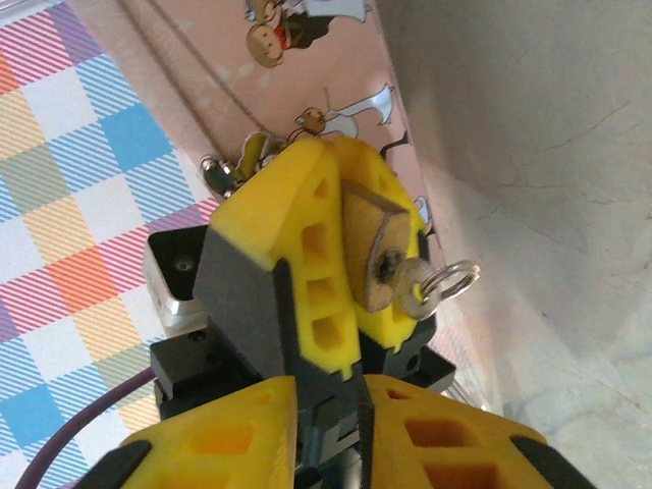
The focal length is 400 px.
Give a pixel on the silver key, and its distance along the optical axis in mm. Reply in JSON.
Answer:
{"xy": [417, 288], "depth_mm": 110}

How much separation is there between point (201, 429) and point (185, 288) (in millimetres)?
106

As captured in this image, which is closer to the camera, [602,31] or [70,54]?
[602,31]

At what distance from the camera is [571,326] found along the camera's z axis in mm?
186

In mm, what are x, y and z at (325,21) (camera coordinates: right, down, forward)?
(1, -69, 123)

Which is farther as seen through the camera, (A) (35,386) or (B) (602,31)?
(A) (35,386)

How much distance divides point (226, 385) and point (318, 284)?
54 millimetres

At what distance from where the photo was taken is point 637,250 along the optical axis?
12.8 centimetres

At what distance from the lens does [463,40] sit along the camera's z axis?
17.6 cm

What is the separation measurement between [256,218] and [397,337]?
5.6 cm

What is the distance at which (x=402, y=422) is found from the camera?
6.9 centimetres

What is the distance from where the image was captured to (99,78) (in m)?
0.613

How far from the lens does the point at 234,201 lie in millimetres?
114

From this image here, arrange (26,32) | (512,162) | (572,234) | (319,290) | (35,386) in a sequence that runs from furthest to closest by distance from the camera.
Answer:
(35,386) > (26,32) > (512,162) > (572,234) > (319,290)

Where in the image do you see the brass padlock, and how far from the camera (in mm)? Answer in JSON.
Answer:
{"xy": [367, 246], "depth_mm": 102}

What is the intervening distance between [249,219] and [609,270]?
0.131 meters

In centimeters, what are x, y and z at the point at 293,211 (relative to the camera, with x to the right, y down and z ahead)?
(-0.7, -0.9, 9.9)

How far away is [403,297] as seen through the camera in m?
0.110

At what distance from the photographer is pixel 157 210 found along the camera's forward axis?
636mm
